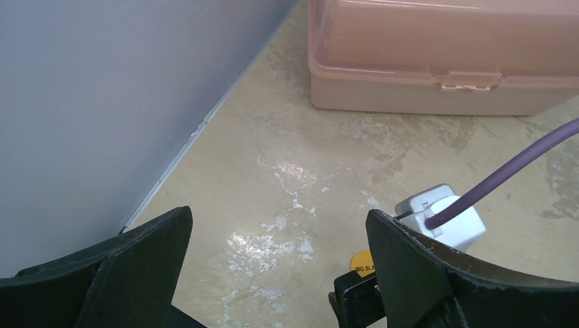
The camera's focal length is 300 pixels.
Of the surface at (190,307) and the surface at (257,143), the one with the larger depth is the surface at (257,143).
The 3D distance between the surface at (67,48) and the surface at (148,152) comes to 7 inches.
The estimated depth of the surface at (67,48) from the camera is 10 inches.
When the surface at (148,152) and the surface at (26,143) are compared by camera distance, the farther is the surface at (148,152).
